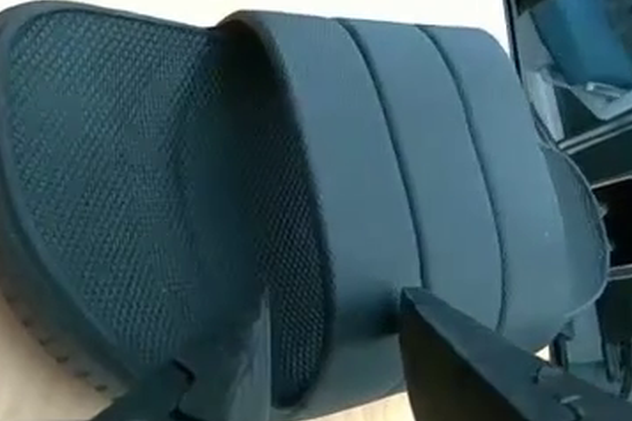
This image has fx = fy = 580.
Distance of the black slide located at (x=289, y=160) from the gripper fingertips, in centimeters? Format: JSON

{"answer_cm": 3.0}

